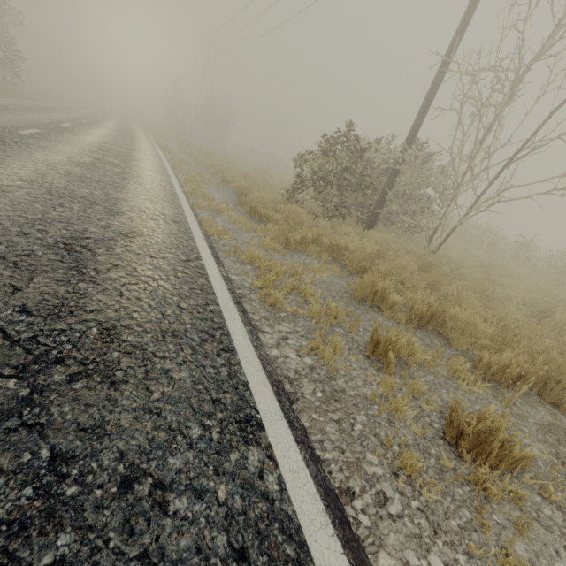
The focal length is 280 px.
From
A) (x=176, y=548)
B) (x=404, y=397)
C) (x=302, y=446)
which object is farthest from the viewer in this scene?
(x=404, y=397)

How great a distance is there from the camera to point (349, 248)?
20.0 ft

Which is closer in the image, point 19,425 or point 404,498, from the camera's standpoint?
point 19,425

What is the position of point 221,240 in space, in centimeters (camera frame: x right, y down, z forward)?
(-107, -73, 494)

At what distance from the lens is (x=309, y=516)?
4.40ft

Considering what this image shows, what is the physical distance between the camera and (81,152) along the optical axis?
7.30 metres

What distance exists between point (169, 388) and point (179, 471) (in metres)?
0.50

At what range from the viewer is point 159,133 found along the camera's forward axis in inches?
1225

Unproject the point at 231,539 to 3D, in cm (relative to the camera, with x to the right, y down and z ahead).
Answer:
(-21, 105, 116)

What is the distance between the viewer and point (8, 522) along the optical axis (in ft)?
3.25

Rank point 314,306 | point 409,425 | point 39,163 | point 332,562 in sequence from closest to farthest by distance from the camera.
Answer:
point 332,562, point 409,425, point 314,306, point 39,163

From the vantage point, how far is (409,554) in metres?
1.45

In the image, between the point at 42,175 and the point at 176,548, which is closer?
the point at 176,548

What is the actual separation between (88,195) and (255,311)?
344 cm

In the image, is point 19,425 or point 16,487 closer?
point 16,487

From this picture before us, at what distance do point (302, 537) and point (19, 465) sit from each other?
1221 mm

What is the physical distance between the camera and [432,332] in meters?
4.18

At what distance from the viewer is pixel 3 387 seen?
1.39 m

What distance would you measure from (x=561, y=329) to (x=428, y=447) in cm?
537

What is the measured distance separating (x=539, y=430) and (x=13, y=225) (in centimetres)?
556

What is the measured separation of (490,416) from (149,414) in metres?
2.46

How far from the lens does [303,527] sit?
1.29m

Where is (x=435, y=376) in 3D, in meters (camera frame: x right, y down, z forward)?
(1.67, 1.02, 3.09)
